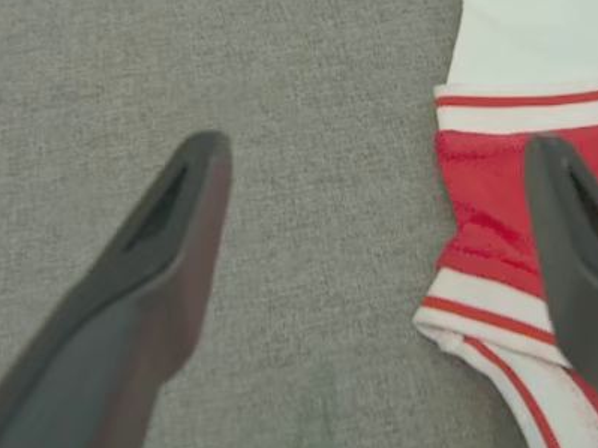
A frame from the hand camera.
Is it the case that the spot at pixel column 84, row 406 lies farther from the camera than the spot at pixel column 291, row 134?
No
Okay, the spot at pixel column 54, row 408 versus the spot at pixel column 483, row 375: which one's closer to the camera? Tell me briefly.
That's the spot at pixel column 54, row 408.
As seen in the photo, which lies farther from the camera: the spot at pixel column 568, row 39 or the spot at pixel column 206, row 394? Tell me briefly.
That would be the spot at pixel column 568, row 39.
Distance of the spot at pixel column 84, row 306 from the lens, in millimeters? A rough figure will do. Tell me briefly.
Approximately 80 millimetres.
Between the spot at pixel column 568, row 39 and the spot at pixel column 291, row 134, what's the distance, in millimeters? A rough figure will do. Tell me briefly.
103 millimetres
